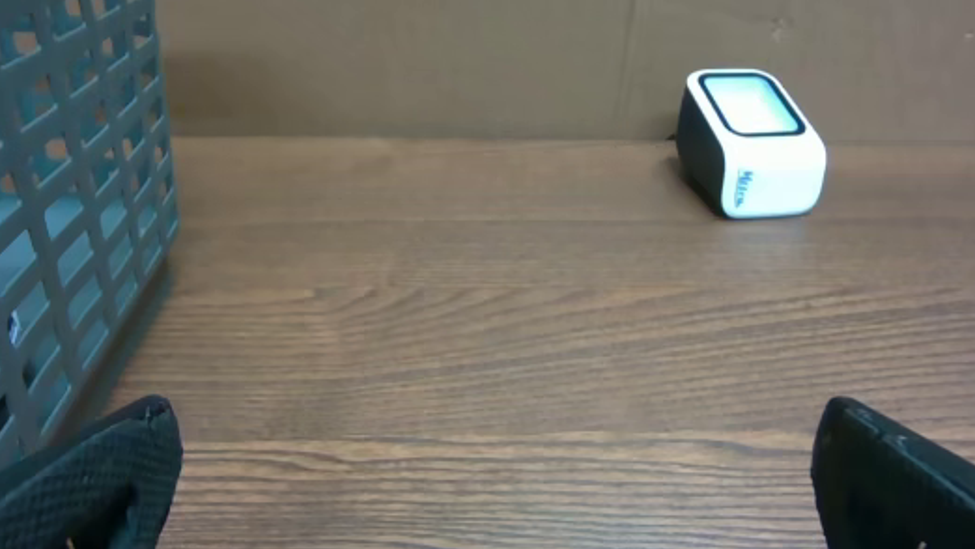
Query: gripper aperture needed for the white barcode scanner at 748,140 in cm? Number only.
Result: 11.7
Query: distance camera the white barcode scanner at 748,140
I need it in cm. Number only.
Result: 47.1
